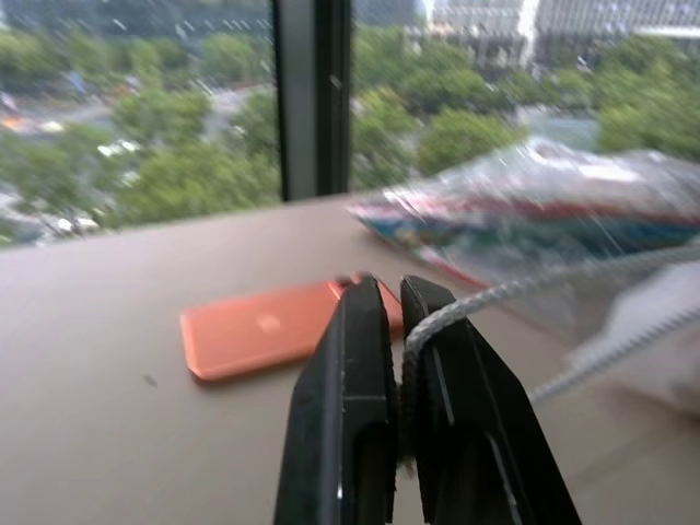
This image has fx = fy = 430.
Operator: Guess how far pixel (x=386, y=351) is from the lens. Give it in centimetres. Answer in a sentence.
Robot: From the lens, pixel (x=386, y=351) is about 6.7 cm away.
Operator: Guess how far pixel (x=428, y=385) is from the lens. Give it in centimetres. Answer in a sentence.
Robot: From the lens, pixel (x=428, y=385) is about 6.4 cm away.
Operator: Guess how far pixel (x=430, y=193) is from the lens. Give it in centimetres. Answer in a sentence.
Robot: From the lens, pixel (x=430, y=193) is about 46.7 cm away.
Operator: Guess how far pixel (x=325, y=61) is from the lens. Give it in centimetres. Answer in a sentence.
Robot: From the lens, pixel (x=325, y=61) is about 82.3 cm away.
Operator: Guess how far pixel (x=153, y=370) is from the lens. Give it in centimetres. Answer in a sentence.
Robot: From the lens, pixel (x=153, y=370) is about 27.4 cm away.
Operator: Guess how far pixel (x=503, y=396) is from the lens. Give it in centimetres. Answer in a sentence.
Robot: From the lens, pixel (x=503, y=396) is about 6.2 cm away.
